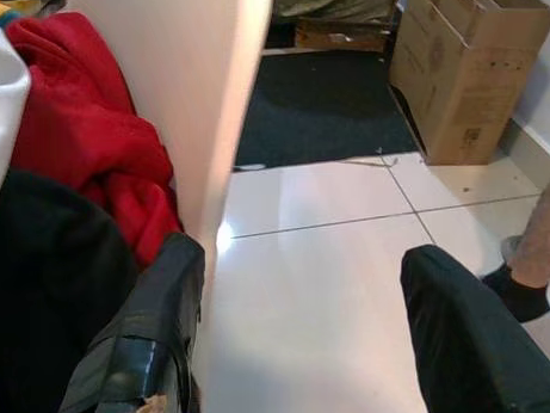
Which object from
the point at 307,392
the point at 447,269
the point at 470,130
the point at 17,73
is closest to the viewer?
the point at 447,269

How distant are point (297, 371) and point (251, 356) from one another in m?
0.093

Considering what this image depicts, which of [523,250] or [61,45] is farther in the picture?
[523,250]

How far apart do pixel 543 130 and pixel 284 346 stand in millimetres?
872

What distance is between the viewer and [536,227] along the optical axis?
33.74 inches

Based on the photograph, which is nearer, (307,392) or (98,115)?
(98,115)

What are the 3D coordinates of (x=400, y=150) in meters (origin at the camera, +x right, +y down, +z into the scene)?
(0.363, -0.160, 1.409)

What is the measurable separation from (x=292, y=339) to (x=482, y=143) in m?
0.781

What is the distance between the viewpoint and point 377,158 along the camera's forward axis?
1.386m

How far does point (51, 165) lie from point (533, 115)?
1.317 metres

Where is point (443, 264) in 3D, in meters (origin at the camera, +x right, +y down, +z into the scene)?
(0.032, 0.011, 0.091)

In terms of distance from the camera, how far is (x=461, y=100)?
1223mm

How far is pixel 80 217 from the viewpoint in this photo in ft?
0.723

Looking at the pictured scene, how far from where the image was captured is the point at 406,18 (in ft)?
4.762

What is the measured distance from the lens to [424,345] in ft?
0.297

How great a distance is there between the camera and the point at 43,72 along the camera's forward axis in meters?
0.305

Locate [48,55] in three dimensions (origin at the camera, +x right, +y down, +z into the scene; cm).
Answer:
(-14.7, -9.8, 30.9)

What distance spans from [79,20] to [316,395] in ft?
2.459

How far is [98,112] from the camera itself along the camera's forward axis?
27.1 cm

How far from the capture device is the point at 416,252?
0.333ft

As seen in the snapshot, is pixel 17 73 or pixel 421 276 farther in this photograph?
pixel 17 73

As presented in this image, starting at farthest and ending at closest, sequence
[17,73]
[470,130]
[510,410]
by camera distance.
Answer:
[470,130] > [17,73] > [510,410]

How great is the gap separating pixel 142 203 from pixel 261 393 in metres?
0.707
